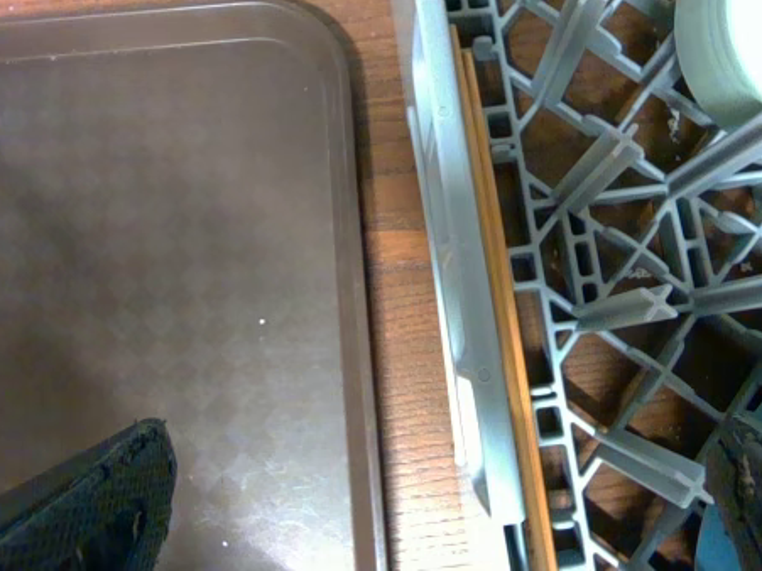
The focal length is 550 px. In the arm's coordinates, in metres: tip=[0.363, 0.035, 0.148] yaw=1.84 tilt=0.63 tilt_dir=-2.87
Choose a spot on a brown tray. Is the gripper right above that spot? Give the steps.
Brown tray: at (130, 289)
Spot straight below the gripper: (433, 410)
Error right in the image ≈ -0.143 m
Error up in the image ≈ 0.054 m
Image right, in the arm's axes = (cos(yaw), sin(yaw)) = (cos(1.84), sin(1.84)) = (-0.266, 0.964)
Image up, in the arm's axes = (-sin(yaw), cos(yaw)) = (-0.964, -0.266)
Move = error right × image right + error up × image up = -0.143 × (-0.266, 0.964) + 0.054 × (-0.964, -0.266) = (-0.014, -0.152) m
Goal = tip + move = (0.363, 0.035) + (-0.014, -0.152) = (0.349, -0.117) m
Distance to move = √((-0.014)² + (-0.152)²) = 0.153 m
Lined up (within 0.02 m)? 0.153 ≥ 0.02, so no
